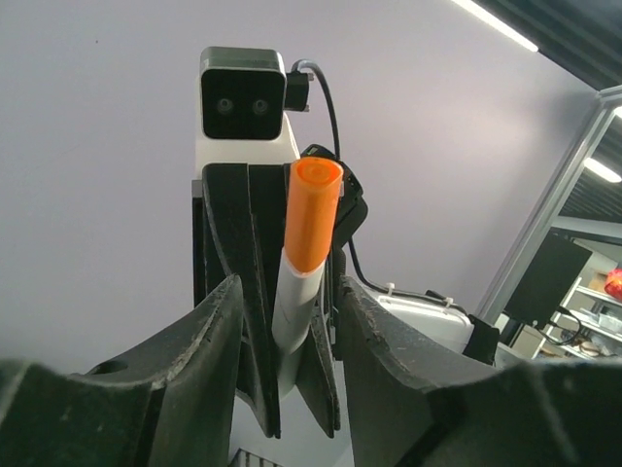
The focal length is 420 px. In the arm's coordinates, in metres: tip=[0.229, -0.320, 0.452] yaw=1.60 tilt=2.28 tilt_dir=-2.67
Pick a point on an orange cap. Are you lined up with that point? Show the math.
Orange cap: at (317, 174)
Where the gripper would land if lowered vertically: (266, 332)
Offset right in the image ~ -0.009 m (as if seen from straight overhead; perspective puts the point's pixel right of the landing spot)
Offset up in the image ~ -0.049 m (as if seen from straight overhead; perspective puts the point's pixel above the landing spot)
Image right, in the arm's axes = (cos(yaw), sin(yaw)) = (cos(1.60), sin(1.60)) = (-0.029, 1.000)
Image up, in the arm's axes = (-sin(yaw), cos(yaw)) = (-1.000, -0.029)
Move = offset right * image right + offset up * image up = -0.009 * (-0.029, 1.000) + (-0.049) * (-1.000, -0.029) = (0.049, -0.008) m
Goal = tip + move = (0.229, -0.320) + (0.049, -0.008) = (0.278, -0.328) m
Length of the move = sqrt(0.049**2 + (-0.008)**2) = 0.050 m
Lined up (within 0.02 m)? 0.050 >= 0.02, so no
